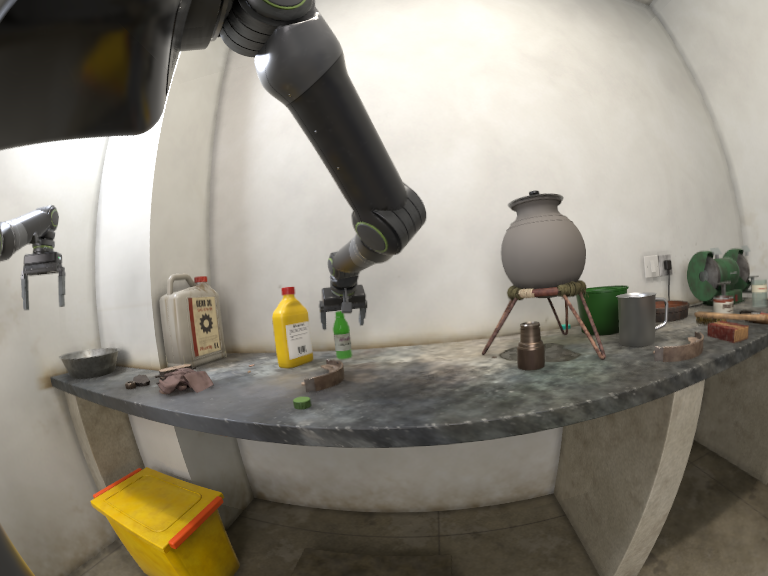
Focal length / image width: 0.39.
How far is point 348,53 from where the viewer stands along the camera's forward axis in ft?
3.324

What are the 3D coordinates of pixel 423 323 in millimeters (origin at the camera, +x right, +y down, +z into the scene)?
(130, 117, 983)

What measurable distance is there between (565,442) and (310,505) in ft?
3.514

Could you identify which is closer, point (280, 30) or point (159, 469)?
point (280, 30)

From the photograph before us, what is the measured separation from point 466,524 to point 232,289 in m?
1.282

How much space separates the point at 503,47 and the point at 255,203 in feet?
4.033

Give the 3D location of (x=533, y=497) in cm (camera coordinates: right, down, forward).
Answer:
(61.4, 86.0, 92.4)

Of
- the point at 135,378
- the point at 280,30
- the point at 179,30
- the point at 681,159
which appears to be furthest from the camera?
the point at 681,159

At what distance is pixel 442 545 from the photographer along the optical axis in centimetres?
77.3

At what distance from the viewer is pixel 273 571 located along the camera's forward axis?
25.54 inches

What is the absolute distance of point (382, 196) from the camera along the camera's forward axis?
387 mm

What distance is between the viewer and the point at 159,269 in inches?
31.83

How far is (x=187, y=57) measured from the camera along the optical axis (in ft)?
2.686

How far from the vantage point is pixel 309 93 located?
0.285 meters

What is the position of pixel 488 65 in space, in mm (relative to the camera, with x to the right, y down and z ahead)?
(422, -899, 938)

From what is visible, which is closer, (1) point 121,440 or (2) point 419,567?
(2) point 419,567

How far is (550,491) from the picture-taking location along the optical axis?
3.001ft

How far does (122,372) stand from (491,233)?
1337mm

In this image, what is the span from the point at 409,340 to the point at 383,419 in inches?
22.63

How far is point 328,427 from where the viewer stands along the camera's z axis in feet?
1.329

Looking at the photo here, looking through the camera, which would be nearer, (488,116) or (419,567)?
(419,567)

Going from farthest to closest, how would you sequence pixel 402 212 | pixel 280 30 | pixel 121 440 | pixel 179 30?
pixel 121 440, pixel 402 212, pixel 280 30, pixel 179 30

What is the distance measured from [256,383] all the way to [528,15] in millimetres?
1838
